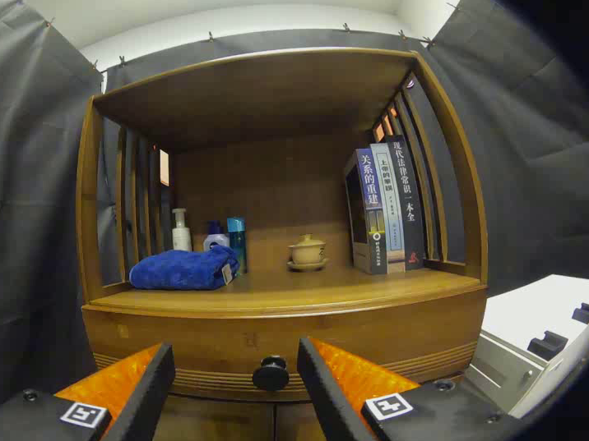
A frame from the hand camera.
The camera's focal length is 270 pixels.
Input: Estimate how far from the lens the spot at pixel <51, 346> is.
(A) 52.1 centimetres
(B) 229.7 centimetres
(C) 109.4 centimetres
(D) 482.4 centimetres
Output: (A) 52.1 centimetres
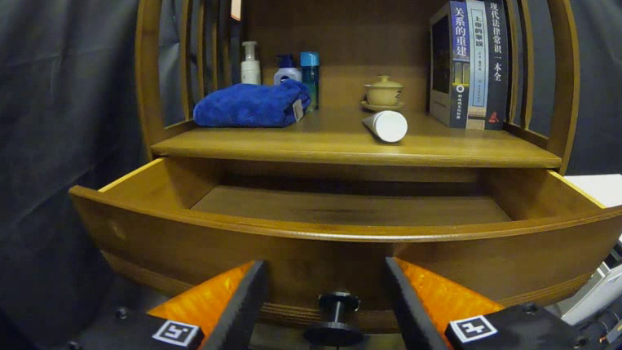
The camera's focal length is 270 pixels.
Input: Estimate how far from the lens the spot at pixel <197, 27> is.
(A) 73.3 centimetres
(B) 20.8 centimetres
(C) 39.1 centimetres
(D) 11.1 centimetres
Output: (C) 39.1 centimetres
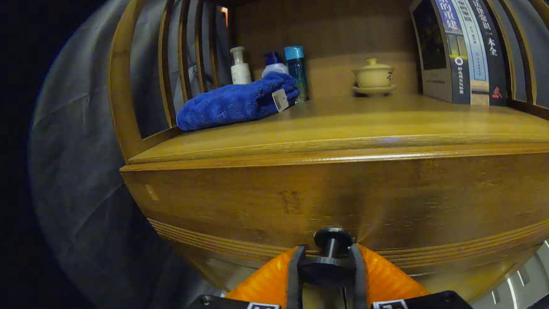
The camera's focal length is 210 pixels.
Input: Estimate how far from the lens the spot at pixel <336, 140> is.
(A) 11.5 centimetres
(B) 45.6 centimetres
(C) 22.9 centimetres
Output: (A) 11.5 centimetres
